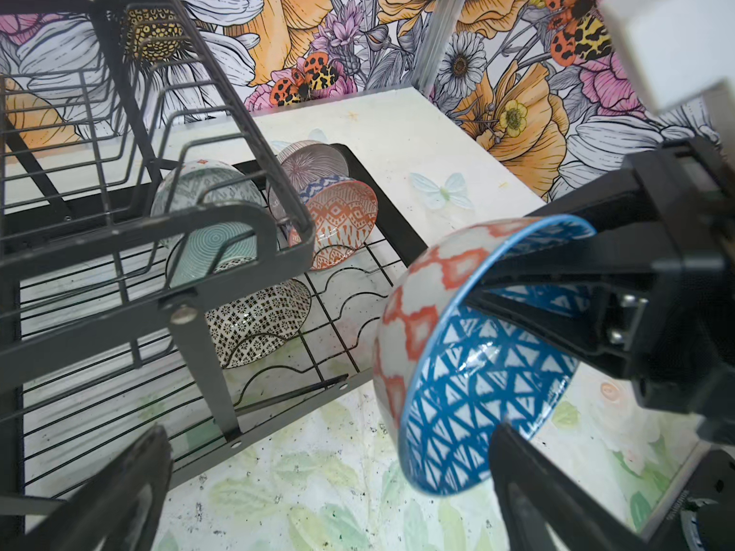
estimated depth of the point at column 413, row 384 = 110 mm.
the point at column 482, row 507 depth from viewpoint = 322 mm.
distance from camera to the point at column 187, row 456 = 278 mm.
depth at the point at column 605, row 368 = 158 mm.
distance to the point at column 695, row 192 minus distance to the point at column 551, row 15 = -429 mm.
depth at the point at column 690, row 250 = 117 mm.
